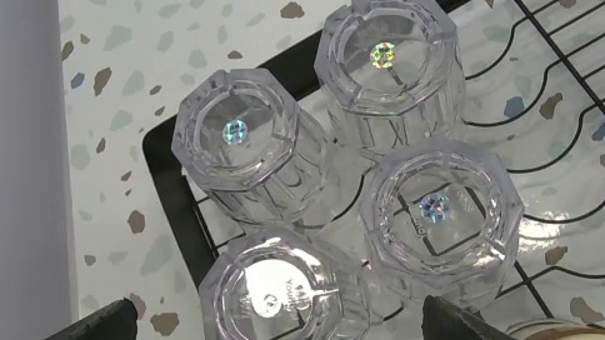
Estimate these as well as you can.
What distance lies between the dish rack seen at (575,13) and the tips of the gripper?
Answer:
301 millimeters
